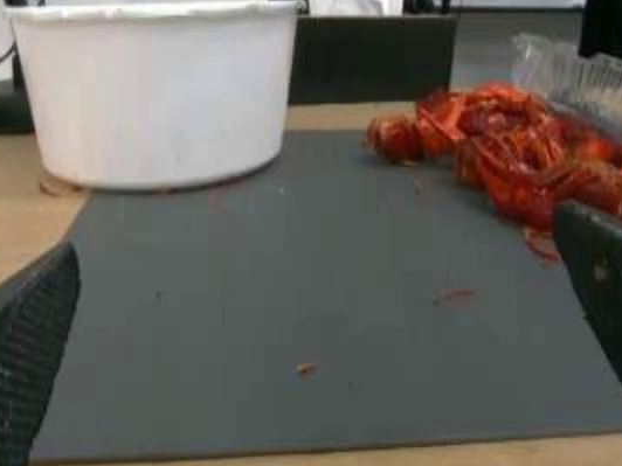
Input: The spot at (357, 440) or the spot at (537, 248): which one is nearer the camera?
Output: The spot at (357, 440).
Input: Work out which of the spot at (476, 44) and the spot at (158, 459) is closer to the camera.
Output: The spot at (158, 459).
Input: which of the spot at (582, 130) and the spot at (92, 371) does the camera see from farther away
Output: The spot at (582, 130).
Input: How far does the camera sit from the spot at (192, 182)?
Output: ~386 mm.
